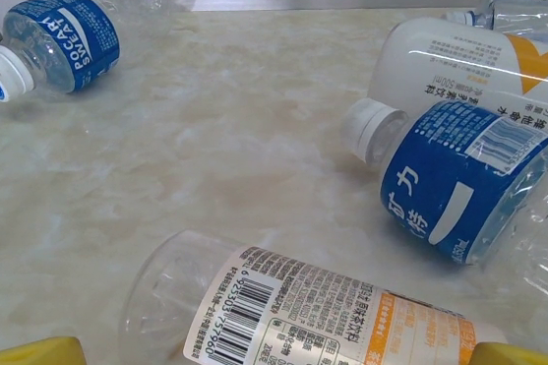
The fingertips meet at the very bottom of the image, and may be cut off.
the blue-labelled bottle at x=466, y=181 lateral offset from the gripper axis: 75 millimetres to the right
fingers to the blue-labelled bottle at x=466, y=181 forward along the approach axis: 75 millimetres
